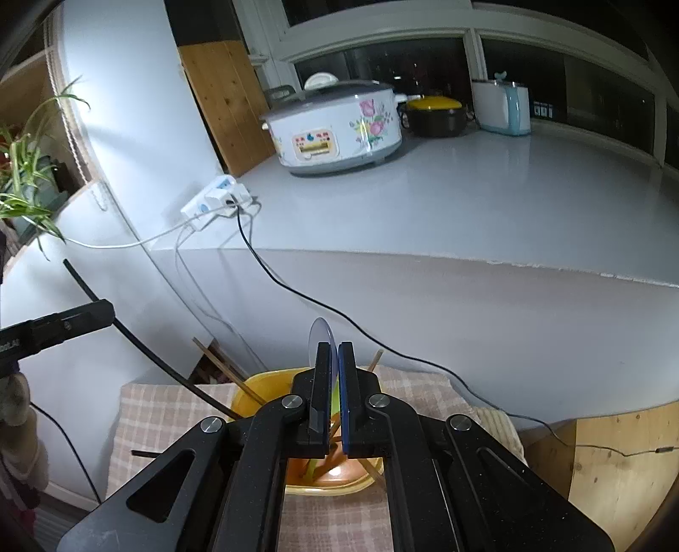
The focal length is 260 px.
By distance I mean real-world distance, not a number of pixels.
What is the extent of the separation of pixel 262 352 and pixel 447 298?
0.459 m

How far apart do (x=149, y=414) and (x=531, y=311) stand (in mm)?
615

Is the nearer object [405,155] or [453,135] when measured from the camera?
[405,155]

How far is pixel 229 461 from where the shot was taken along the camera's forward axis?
0.059 metres

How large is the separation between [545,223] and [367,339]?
0.287 m

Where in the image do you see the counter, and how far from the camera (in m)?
(488,204), 0.268 m

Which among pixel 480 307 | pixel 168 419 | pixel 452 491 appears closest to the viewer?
pixel 452 491

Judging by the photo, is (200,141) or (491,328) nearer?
(491,328)

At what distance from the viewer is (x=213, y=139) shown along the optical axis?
55.8 cm

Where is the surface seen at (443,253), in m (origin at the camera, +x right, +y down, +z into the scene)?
(0.100, -0.026, 0.226)

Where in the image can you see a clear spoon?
[319,336]

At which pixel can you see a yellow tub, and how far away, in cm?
(272,382), 23.6 cm

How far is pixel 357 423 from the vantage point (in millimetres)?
71

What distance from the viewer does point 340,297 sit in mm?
313

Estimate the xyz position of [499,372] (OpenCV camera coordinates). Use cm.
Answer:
(23.3, 12.8, 30.0)

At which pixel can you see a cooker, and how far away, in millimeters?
[335,128], 362 millimeters

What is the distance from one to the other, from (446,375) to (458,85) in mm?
864

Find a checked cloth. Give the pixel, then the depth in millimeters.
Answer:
(161, 408), 360 millimeters

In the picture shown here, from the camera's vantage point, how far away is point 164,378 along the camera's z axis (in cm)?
50.2

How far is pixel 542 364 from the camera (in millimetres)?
262

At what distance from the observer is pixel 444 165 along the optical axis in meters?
0.380

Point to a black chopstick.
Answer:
[140,344]

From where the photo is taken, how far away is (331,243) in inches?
11.04
